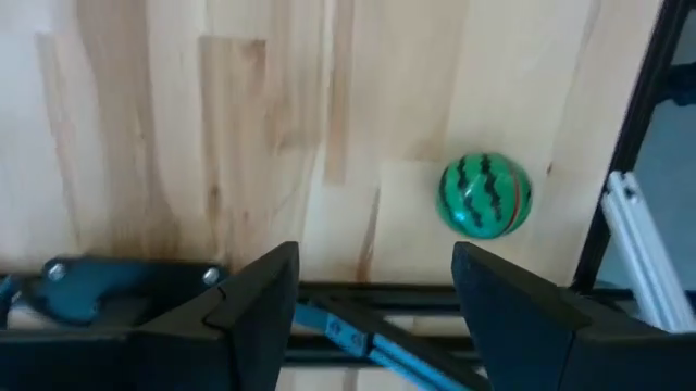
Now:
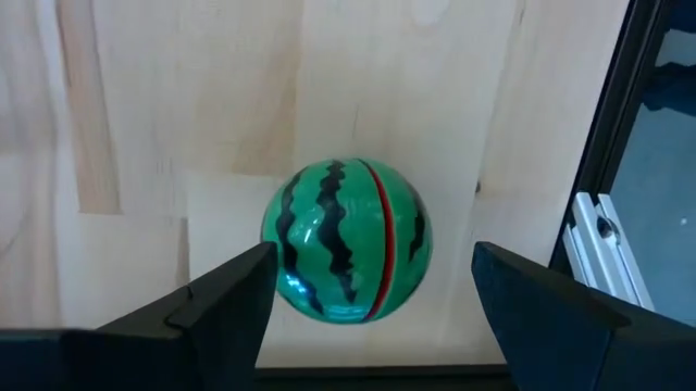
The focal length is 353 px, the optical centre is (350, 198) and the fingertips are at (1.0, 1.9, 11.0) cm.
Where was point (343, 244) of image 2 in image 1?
[496, 193]
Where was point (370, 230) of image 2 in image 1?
[508, 187]
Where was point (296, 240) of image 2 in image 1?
[471, 192]
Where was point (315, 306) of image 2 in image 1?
[478, 225]
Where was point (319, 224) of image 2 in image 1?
[484, 183]
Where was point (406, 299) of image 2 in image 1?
[524, 222]
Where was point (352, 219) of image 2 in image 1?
[500, 182]
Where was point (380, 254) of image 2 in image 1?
[513, 198]
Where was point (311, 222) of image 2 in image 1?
[480, 182]
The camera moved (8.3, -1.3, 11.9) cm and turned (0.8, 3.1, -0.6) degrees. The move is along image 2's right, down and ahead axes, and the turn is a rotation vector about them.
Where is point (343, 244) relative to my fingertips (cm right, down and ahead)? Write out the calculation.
Same point in image 1: (496, 193)
Lens distortion: small
With the camera's turn undone = (496, 193) rotated by (-0.8, -3.1, 0.6) degrees = (474, 199)
Parallax in x = 474 - 343 = 131 px
Pixels from centre = 474 - 350 = 124 px
Depth = (focal length · move right - pixels from centre · move ahead) / parallax = (353 · 8.3 - 124 · 11.9) / 131 = (2929.9 - 1475.6) / 131 = 1454.3 / 131 = 11.1 cm
Right of the camera = (x - centre x) · depth / focal length = (343 - 350) · 11.1 / 353 = -0.2 cm
Down from the camera = (y - centre y) · depth / focal length = (244 - 198) · 11.1 / 353 = 1.4 cm
From the fingertips = (right, down, depth) - fingertips = (-0.2, 1.4, 11.1) - (1.0, 1.9, 11.0) = (-1.2, -0.5, 0.1) cm
Is that point where the fingertips would close? yes
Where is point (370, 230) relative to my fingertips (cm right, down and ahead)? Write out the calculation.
Same point in image 1: (508, 187)
Lens distortion: small
With the camera's turn undone = (508, 187) rotated by (-0.8, -3.1, 0.6) degrees = (486, 194)
Parallax in x = 486 - 370 = 116 px
Pixels from centre = 486 - 350 = 136 px
Depth = (focal length · move right - pixels from centre · move ahead) / parallax = (353 · 8.3 - 136 · 11.9) / 116 = (2929.9 - 1618.4) / 116 = 1311.5 / 116 = 11.3 cm
Right of the camera = (x - centre x) · depth / focal length = (370 - 350) · 11.3 / 353 = 0.6 cm
Down from the camera = (y - centre y) · depth / focal length = (230 - 198) · 11.3 / 353 = 1.0 cm
From the fingertips = (right, down, depth) - fingertips = (0.6, 1.0, 11.3) - (1.0, 1.9, 11.0) = (-0.4, -0.9, 0.3) cm
Is that point where the fingertips would close? maybe
